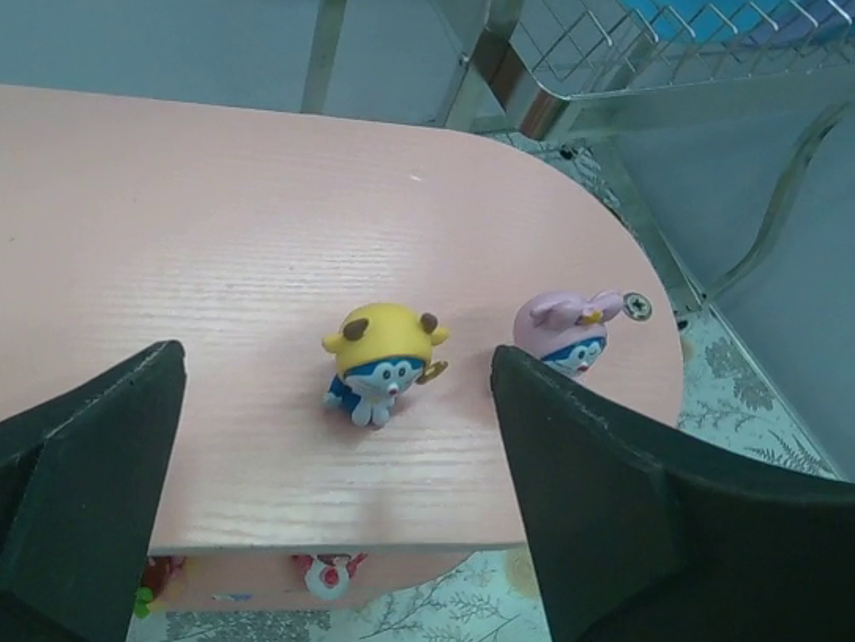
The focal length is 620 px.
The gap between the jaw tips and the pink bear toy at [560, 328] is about 0.08 metres.
